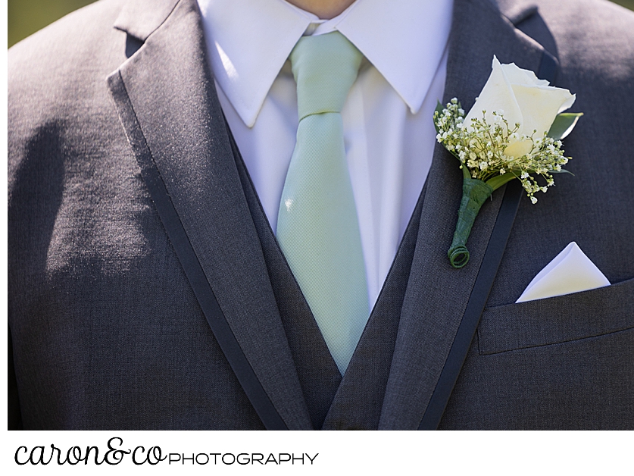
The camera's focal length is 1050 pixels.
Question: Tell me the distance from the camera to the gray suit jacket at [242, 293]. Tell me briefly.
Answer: Depth: 60.5 centimeters.

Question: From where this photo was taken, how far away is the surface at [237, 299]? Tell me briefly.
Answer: 60.4 centimeters.

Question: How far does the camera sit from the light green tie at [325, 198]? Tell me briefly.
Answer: Somewhere near 63.1 centimeters.

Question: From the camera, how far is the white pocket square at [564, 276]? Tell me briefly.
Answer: It's roughly 62.0 centimeters from the lens.

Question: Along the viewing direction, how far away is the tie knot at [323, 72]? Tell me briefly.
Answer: Roughly 65.3 centimeters.

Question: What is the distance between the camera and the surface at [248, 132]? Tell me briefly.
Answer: Depth: 65.2 centimeters.

